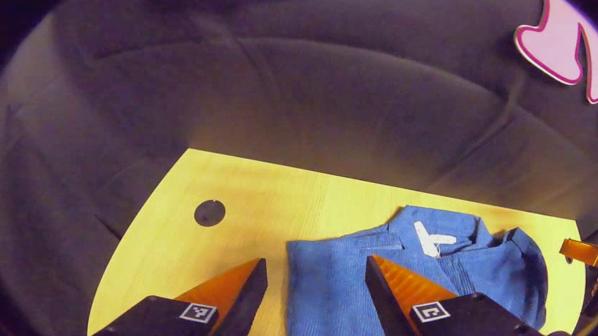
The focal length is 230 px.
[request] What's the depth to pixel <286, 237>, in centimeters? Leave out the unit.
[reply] 31.5
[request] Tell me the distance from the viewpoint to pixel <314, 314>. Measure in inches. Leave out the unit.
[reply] 9.1
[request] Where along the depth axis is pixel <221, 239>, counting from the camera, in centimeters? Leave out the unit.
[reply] 31.1
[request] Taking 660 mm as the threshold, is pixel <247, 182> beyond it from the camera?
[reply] no
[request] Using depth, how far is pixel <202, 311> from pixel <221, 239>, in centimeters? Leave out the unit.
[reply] 26.1
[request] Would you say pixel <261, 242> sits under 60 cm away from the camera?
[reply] yes
